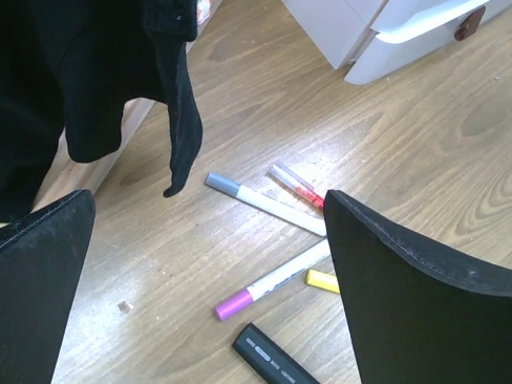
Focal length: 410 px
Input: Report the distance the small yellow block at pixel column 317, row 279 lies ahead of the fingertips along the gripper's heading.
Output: Roughly 5.6 cm.
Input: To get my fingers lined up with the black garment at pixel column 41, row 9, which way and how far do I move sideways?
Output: Roughly 7.4 cm to the left.
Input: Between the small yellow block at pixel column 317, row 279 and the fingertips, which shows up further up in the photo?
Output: In the photo, the fingertips appear further up.
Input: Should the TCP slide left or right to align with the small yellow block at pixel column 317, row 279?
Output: For the small yellow block at pixel column 317, row 279, it's right.
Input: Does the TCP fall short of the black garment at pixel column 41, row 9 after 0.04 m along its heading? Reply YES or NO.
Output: YES
